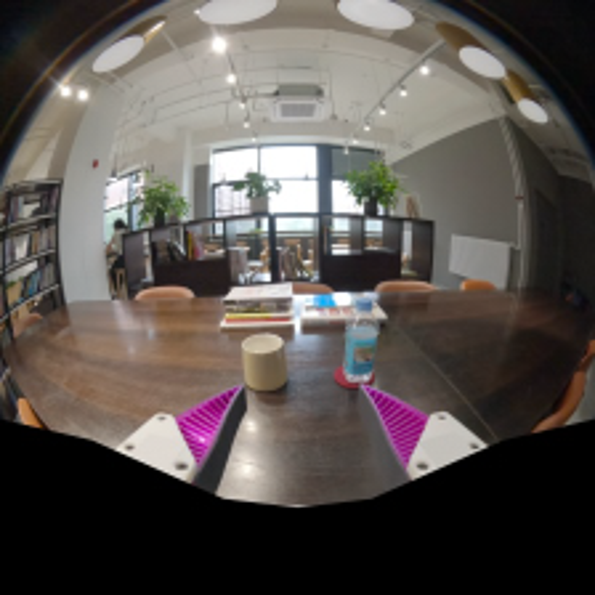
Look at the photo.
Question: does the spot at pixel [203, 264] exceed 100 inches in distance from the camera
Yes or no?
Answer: no

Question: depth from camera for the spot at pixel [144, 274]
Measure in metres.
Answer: 2.255 metres or so.

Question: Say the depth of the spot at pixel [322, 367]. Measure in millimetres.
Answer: The depth is 510 millimetres.

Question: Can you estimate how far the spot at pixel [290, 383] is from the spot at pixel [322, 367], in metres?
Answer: That's roughly 0.091 metres.

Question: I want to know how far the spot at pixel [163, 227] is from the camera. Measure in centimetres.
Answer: I'd say 172.2 centimetres.

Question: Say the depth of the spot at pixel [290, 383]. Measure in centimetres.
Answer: Around 45.6 centimetres.

